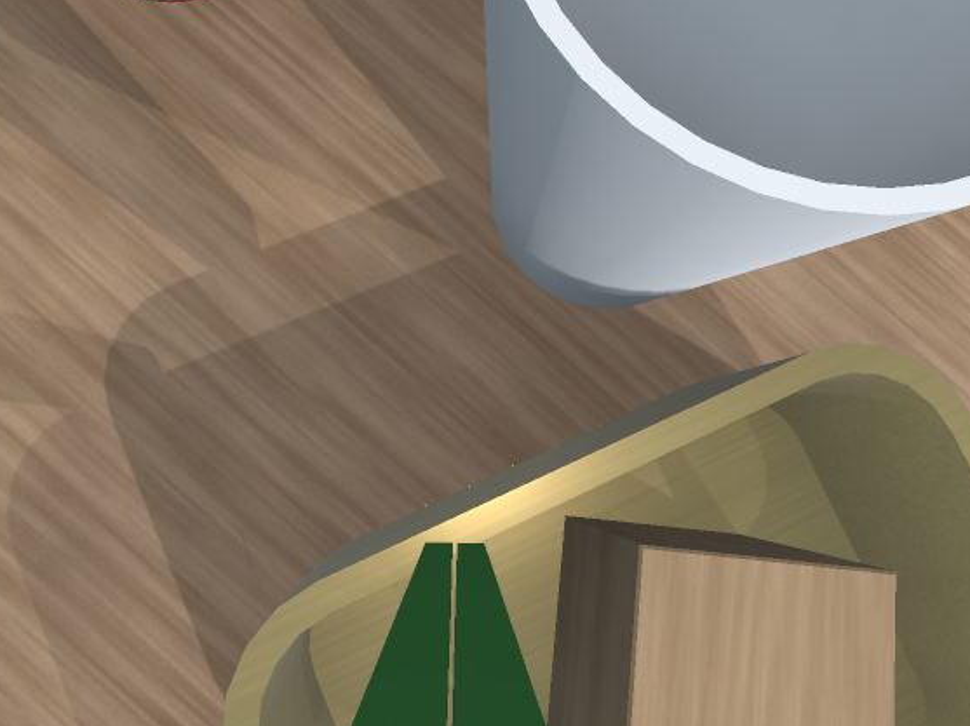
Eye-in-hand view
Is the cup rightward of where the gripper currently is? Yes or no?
yes
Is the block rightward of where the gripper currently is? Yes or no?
yes
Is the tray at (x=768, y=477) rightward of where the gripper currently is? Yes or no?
yes
